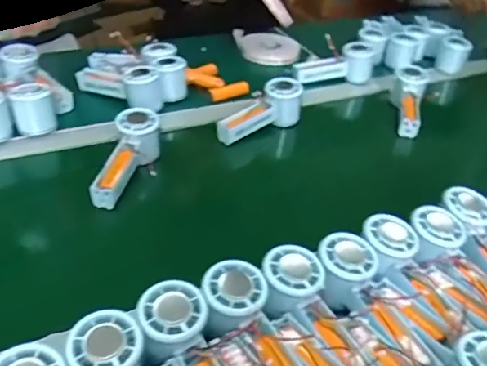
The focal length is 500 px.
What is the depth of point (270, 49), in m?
0.993
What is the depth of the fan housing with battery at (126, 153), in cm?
64.4
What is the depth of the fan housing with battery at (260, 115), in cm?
76.7
